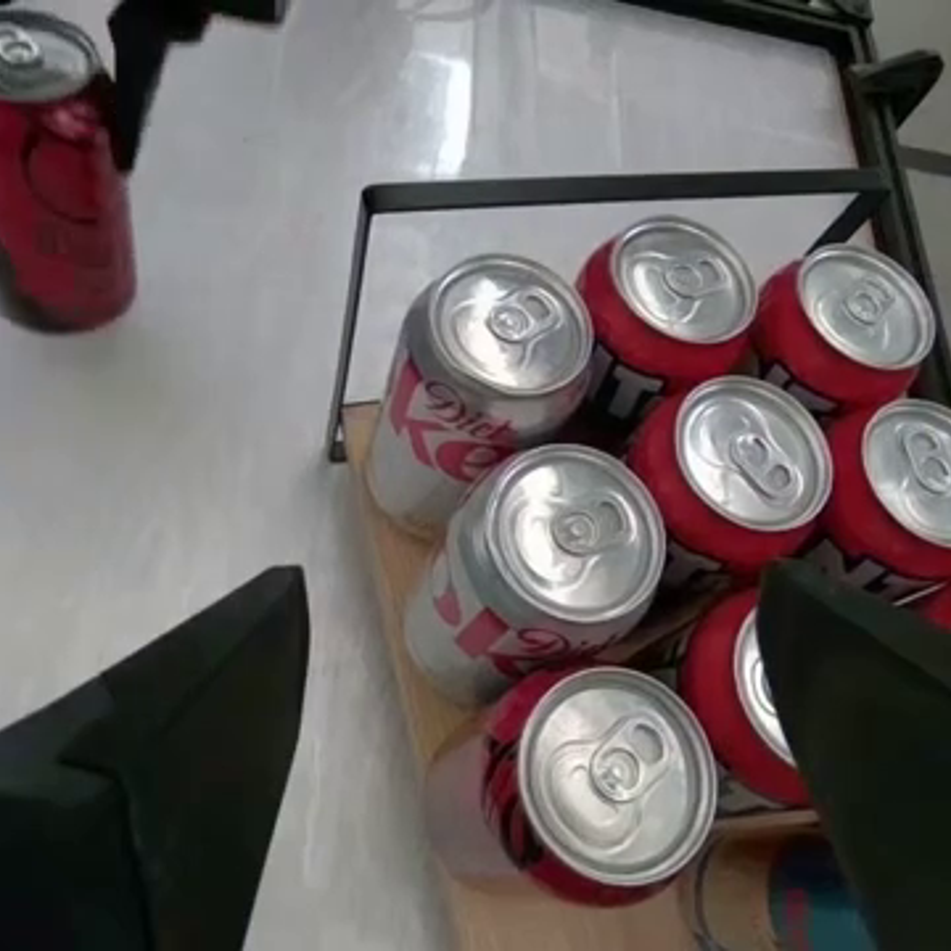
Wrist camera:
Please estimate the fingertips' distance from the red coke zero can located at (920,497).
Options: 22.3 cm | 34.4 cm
22.3 cm
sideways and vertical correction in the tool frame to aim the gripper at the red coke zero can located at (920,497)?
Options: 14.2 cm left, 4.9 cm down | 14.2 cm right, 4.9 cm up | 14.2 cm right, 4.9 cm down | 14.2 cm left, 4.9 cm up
14.2 cm right, 4.9 cm down
